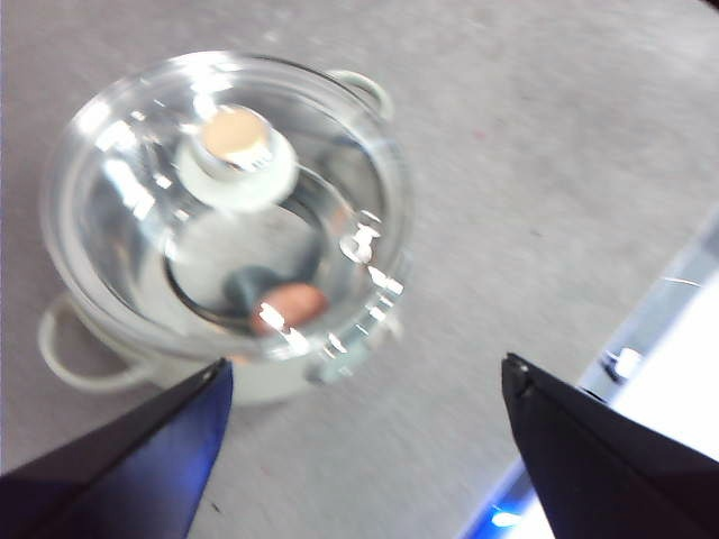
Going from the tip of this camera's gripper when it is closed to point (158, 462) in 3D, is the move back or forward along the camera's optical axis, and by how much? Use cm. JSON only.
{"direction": "back", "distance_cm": 3.9}

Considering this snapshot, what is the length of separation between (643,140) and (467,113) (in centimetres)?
21.8

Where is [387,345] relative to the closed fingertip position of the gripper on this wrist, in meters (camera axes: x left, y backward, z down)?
(-0.018, -0.330, 0.041)

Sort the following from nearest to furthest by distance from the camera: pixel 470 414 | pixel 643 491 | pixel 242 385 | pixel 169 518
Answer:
pixel 643 491 → pixel 169 518 → pixel 242 385 → pixel 470 414

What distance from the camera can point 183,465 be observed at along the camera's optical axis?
0.339 ft

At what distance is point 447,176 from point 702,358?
1.026 ft

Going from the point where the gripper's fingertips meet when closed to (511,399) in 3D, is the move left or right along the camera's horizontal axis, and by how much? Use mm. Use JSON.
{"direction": "right", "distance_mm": 35}

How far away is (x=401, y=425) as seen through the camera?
1.425ft

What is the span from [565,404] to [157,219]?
0.386 m

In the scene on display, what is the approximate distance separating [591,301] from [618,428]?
1.502ft

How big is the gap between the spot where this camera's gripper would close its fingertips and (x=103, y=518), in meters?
0.068

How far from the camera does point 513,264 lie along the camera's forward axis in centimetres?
51.7

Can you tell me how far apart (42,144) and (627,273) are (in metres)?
0.597

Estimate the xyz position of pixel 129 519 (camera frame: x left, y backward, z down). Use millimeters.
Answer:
(40, -85, 41)

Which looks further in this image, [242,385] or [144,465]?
[242,385]

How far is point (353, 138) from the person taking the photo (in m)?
0.401

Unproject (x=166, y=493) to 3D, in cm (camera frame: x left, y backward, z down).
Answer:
(3.8, -9.7, 4.2)

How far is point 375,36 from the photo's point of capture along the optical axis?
0.620 meters

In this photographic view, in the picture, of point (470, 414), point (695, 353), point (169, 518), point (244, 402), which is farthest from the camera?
point (695, 353)

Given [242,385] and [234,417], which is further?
[234,417]

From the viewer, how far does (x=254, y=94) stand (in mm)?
401

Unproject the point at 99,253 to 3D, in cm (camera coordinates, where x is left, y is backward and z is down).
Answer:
(17.5, -33.4, -1.1)

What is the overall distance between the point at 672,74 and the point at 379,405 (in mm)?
592

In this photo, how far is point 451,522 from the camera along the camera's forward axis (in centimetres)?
40.8

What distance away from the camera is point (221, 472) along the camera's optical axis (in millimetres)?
399

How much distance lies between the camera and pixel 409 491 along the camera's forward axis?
41.3 cm

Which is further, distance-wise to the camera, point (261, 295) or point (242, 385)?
point (261, 295)
